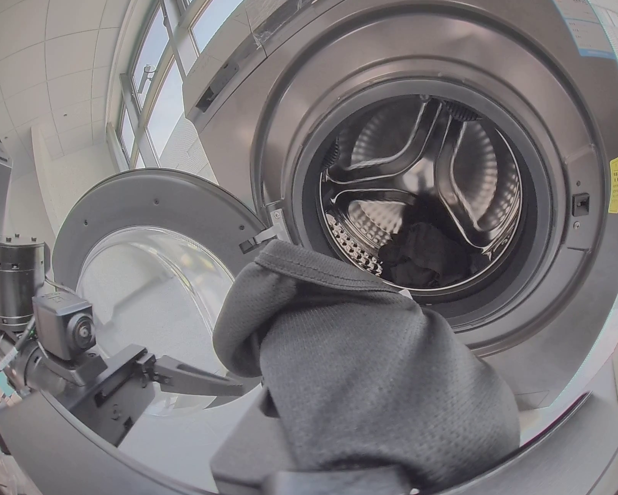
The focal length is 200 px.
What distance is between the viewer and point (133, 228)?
22.2 cm

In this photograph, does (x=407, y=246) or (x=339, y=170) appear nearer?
(x=407, y=246)

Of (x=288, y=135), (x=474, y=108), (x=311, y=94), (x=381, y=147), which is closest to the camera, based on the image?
(x=474, y=108)

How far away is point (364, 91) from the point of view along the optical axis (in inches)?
6.07

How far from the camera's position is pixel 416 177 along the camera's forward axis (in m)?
0.407

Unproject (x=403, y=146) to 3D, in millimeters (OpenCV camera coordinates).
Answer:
(215, -228, 397)

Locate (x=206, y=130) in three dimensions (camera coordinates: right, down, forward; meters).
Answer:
(-0.175, -0.198, 0.284)

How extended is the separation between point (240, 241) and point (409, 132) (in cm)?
41.9

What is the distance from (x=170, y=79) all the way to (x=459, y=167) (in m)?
2.032

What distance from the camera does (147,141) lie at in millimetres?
1718

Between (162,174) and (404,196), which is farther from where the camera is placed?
(404,196)

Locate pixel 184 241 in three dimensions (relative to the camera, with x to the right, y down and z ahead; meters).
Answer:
(-0.174, -0.007, 0.251)

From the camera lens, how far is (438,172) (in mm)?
370

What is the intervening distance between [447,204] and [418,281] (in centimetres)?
21.1

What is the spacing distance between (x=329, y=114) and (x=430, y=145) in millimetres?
304

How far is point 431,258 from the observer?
1.021 feet

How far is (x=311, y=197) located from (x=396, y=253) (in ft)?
0.660

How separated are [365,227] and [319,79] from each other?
42.7 cm

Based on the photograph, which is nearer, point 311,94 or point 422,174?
point 311,94

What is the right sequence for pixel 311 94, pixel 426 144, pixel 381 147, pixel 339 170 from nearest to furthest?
pixel 311 94 → pixel 426 144 → pixel 381 147 → pixel 339 170

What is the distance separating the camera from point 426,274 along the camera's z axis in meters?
0.314

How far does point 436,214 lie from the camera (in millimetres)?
415

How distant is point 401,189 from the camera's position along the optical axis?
1.452 feet
